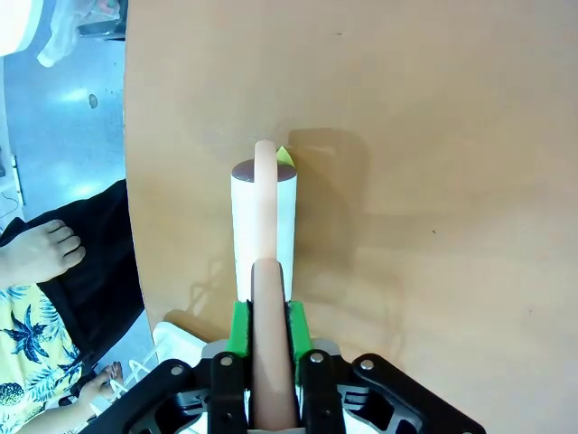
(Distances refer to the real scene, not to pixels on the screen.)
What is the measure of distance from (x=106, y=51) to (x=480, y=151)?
60.78 inches

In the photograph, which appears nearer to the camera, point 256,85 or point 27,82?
point 256,85

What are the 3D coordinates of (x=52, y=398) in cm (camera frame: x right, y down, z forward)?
(-49.6, 36.8, 48.1)

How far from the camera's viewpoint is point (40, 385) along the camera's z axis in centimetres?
43.4

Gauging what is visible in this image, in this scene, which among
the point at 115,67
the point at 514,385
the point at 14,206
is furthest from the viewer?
the point at 14,206

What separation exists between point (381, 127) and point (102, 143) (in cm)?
161.4

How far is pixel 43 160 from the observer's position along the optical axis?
1787 mm

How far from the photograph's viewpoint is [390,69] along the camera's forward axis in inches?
6.17

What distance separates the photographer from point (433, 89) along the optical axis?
152 millimetres

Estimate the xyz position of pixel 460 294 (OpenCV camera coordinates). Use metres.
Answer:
(0.118, 0.050, 0.201)

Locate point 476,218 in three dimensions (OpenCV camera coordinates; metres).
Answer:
(0.112, -0.002, 0.174)

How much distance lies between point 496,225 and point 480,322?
0.263 ft

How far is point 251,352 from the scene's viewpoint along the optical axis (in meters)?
0.113

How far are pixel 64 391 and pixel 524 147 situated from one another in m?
0.836

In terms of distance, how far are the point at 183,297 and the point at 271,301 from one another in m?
0.232

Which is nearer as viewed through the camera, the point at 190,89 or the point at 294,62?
the point at 294,62

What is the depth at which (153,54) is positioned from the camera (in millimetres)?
212

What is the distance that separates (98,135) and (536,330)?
68.27 inches

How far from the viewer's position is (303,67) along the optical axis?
6.95 inches

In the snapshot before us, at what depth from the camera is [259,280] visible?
0.478 feet

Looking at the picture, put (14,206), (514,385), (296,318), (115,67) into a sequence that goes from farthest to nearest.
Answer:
(14,206)
(115,67)
(514,385)
(296,318)

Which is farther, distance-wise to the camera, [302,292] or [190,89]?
[302,292]

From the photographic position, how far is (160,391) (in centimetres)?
8.5
